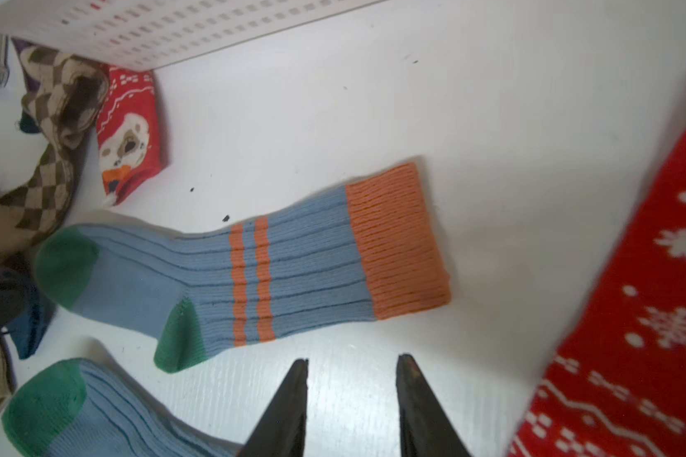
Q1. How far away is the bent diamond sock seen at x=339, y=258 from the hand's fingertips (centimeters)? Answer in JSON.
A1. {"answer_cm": 7.2}

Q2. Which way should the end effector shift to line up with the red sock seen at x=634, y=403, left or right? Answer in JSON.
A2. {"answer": "right"}

